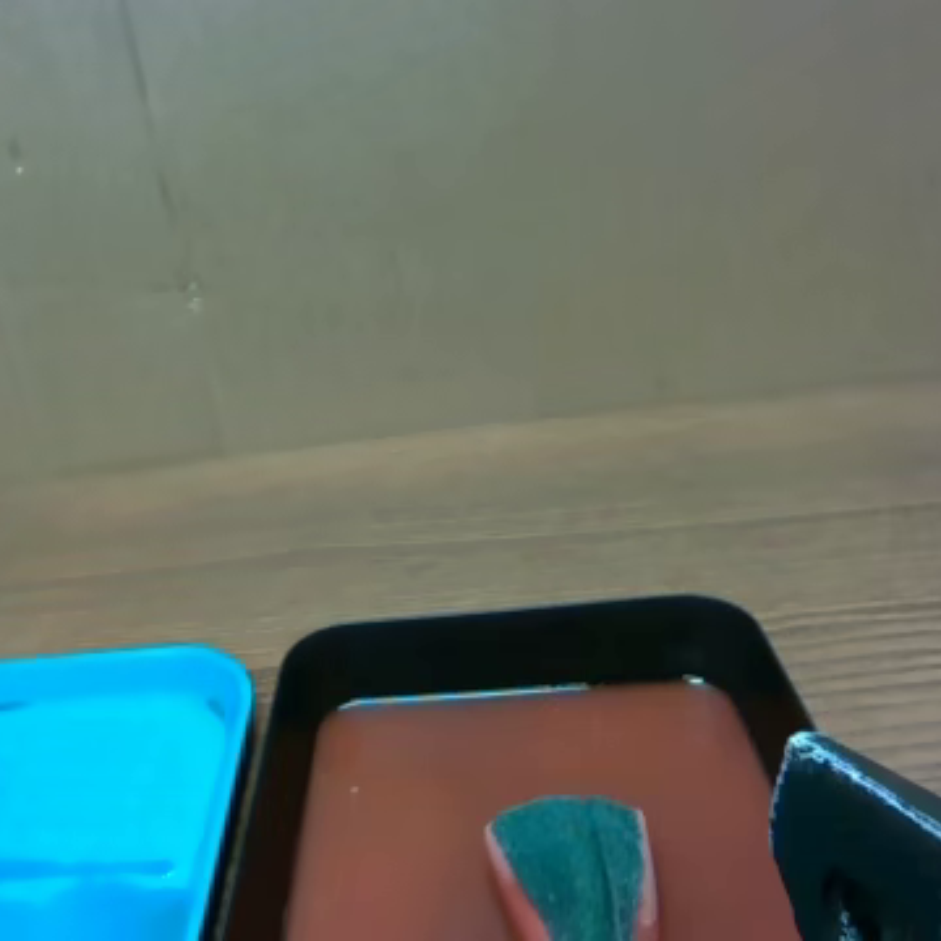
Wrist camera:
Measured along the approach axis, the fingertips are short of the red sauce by 7.2 in.
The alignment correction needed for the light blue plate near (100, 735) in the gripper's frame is 4.7 in to the left and 7.8 in down.
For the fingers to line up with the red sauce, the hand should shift 0.9 in to the right.
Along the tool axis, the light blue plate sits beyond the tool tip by 8.9 in.
